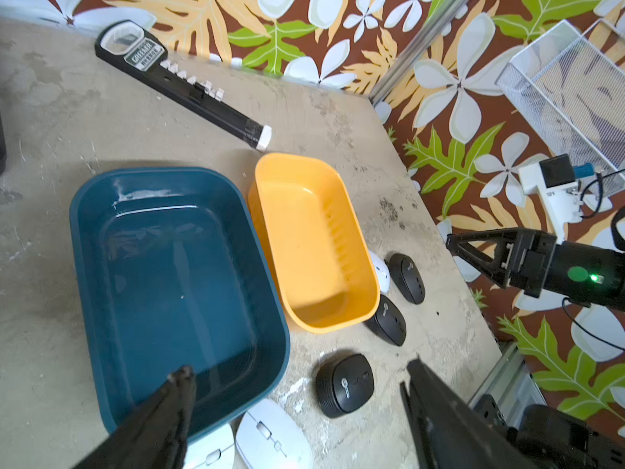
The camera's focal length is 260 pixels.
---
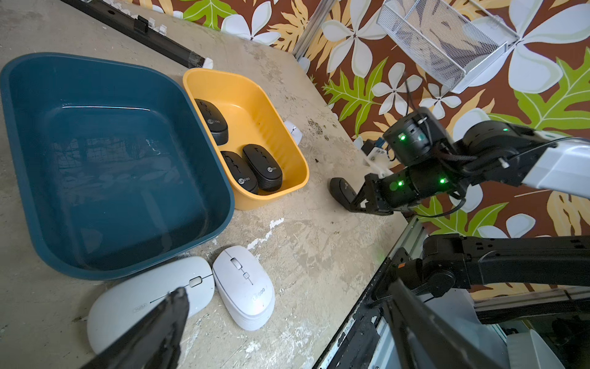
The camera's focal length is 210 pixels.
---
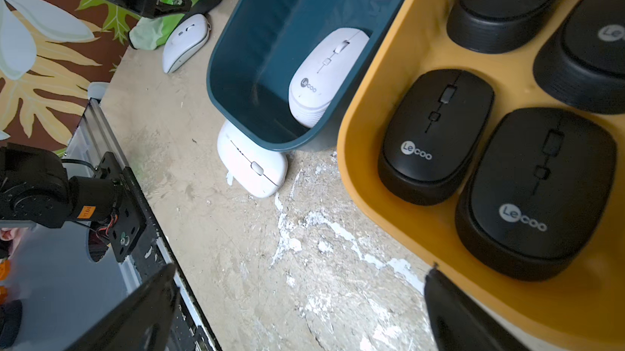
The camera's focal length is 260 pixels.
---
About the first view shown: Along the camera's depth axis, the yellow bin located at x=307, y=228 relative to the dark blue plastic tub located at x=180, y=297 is farther.
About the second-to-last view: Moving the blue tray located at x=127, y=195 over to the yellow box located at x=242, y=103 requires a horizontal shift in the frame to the right.
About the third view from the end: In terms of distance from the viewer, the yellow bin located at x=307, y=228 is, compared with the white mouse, farther.
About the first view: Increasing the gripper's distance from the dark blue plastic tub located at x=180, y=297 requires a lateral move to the right.
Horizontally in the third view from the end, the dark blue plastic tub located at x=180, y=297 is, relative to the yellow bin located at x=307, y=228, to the left.
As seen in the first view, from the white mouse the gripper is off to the right.
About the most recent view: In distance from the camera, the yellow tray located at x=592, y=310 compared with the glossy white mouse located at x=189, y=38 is closer.
